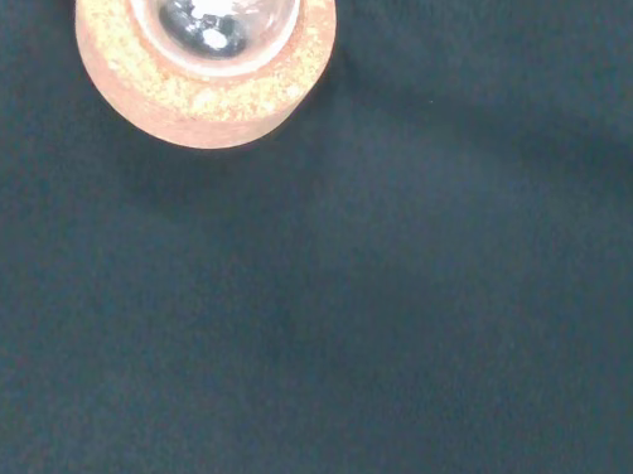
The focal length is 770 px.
Input: In this picture, how far from the camera is the flask at <214, 8> (metres)? Round it.
Output: 0.22
Input: Roughly how far is the flask at <214, 8> from the point at <159, 441> in the actual scene (metres)? Round it.
Output: 0.13
Input: I'm trying to figure out if the point at <213, 449> or the point at <593, 444> is closer to the camera. Which?
Output: point at <213, 449>
Input: If I'm looking through this camera, how far away is the point at <308, 203> (metres)? Round it.
Output: 0.26
